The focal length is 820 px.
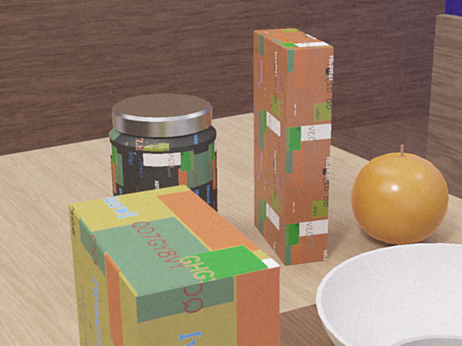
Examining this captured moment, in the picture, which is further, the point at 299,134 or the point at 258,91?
the point at 258,91

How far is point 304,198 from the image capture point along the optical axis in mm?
655

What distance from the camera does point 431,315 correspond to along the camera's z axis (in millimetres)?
574

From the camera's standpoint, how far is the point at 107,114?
3507mm

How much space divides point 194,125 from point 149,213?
21.9cm

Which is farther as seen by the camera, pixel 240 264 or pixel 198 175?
pixel 198 175

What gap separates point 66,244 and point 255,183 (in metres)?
0.175

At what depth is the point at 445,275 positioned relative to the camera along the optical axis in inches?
23.25

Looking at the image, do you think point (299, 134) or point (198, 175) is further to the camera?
point (299, 134)

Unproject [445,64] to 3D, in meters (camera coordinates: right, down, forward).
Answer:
(0.333, -0.169, 1.268)

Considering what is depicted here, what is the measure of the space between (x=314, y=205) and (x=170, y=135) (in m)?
0.162

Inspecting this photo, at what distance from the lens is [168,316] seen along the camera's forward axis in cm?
28.2

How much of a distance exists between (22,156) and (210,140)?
445mm

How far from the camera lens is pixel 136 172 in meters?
0.558

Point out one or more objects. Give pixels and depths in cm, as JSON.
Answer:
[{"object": "box", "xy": [292, 143], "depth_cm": 63.6}]

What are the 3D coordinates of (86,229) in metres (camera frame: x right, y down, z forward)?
(-0.058, 0.023, 0.328)

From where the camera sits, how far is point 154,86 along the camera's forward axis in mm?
3564

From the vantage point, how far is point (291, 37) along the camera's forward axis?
659 millimetres
